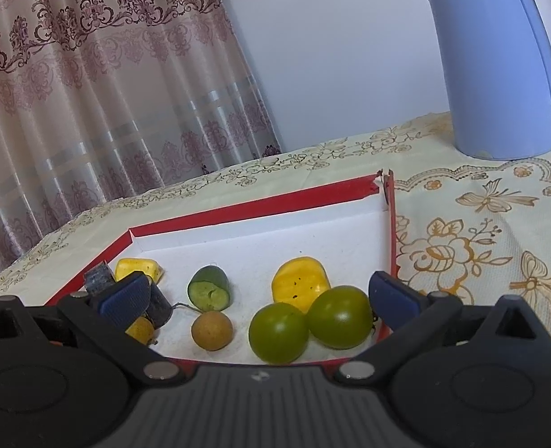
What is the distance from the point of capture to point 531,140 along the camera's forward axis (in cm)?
27.0

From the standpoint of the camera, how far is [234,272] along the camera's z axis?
0.961 ft

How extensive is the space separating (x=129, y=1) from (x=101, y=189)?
675 millimetres

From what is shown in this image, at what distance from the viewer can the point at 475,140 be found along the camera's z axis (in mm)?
319

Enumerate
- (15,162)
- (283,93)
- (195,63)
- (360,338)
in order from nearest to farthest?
(360,338) → (15,162) → (195,63) → (283,93)

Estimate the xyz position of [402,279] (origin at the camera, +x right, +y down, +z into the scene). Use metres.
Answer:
(0.086, 0.038, 0.213)

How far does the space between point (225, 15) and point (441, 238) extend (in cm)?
131.0

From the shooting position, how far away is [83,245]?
0.539 m

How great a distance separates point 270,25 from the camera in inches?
43.21

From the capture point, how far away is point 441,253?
21.9cm

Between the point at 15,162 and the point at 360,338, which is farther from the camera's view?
the point at 15,162

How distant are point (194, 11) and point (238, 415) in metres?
1.394

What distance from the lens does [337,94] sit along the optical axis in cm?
110.7

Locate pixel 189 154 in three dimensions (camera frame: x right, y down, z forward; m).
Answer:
(-0.310, -0.246, 1.155)

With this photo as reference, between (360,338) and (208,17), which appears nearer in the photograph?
(360,338)

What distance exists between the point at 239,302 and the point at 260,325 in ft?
0.252

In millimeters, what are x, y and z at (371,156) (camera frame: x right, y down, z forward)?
(136, -93, 449)

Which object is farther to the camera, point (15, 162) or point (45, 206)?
point (45, 206)

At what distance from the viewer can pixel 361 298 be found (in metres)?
0.170

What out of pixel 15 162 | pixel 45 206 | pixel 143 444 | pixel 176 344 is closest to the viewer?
pixel 143 444

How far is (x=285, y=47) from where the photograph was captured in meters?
1.118

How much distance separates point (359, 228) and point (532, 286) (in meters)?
0.156

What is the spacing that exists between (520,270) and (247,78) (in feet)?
4.288
